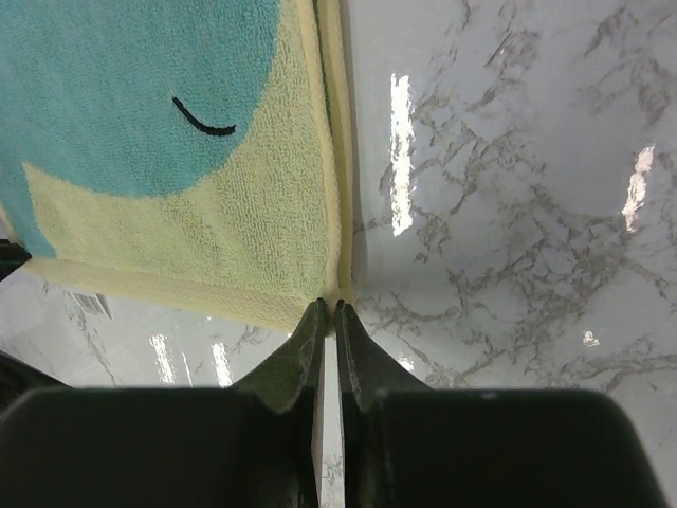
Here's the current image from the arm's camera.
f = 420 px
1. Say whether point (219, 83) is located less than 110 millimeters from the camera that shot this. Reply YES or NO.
NO
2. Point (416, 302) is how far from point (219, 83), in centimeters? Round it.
10
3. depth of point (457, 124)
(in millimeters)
116
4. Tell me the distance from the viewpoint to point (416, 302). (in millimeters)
144
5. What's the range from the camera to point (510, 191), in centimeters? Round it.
12
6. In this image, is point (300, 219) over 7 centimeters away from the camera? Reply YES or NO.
YES
